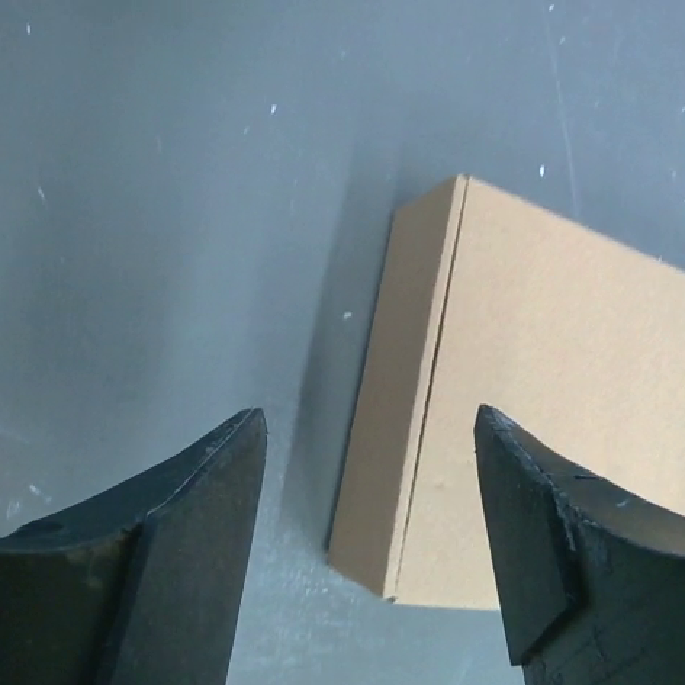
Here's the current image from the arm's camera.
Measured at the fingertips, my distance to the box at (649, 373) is 20.0 centimetres.
